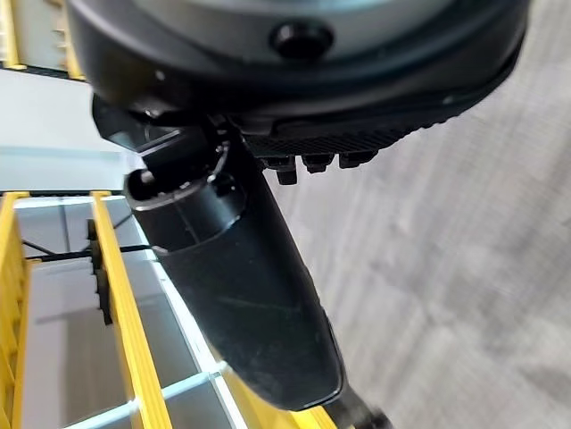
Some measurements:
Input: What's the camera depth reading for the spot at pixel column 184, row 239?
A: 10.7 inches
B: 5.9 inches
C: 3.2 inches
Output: C
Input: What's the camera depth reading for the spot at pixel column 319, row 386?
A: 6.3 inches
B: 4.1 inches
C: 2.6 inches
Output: B
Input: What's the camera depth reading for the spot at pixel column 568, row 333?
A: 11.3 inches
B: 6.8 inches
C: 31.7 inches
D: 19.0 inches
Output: D
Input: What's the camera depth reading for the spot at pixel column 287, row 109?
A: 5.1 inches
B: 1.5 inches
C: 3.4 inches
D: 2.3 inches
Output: D
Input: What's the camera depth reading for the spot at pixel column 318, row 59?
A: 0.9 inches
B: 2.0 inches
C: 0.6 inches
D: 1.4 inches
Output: B
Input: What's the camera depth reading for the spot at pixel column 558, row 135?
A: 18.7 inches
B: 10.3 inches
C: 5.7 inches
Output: A
